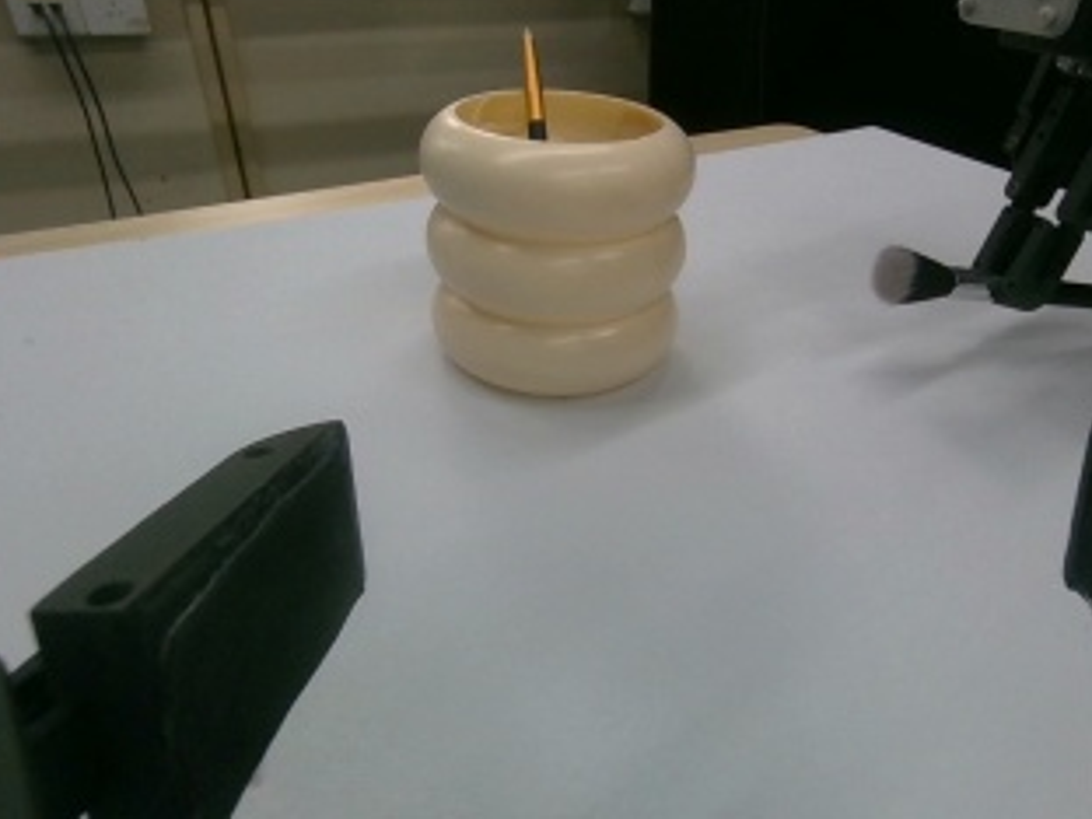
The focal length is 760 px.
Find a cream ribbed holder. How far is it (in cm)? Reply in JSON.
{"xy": [551, 229], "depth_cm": 25.8}
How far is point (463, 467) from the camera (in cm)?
26.4
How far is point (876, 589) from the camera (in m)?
0.231
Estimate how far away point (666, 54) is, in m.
1.458
